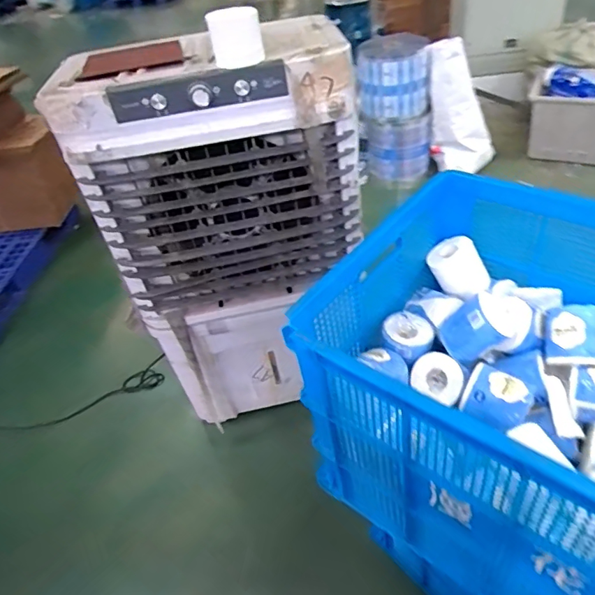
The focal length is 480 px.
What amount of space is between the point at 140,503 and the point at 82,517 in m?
0.187

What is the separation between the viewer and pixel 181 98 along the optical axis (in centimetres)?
105.9

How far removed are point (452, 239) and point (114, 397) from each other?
149.1 cm

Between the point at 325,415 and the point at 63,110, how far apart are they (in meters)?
0.855

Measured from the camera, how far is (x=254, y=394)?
174.2 centimetres

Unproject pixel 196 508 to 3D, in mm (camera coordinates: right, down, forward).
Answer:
(-337, 707, 1652)

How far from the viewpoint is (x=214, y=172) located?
117.5 centimetres

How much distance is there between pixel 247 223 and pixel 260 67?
396mm

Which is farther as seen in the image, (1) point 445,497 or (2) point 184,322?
(2) point 184,322

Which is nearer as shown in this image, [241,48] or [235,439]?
[241,48]

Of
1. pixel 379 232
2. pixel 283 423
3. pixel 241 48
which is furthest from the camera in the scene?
pixel 283 423

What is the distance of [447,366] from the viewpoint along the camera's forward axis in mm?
914

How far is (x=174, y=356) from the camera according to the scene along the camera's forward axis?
151.8 cm

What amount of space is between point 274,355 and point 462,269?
767 mm

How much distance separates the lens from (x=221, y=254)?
4.312 ft

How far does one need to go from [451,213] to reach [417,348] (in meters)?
0.307

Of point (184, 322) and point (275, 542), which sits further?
point (275, 542)

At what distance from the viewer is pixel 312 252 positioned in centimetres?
136.8

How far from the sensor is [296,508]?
5.264 ft

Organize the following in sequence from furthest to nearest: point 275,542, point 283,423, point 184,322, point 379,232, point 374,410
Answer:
point 283,423
point 275,542
point 184,322
point 379,232
point 374,410

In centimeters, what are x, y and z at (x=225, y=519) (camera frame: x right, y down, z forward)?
(-23.5, 73.4, 162.2)

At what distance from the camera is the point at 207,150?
1133 millimetres

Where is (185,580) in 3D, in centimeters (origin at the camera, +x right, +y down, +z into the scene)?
(-34.3, 87.1, 151.8)
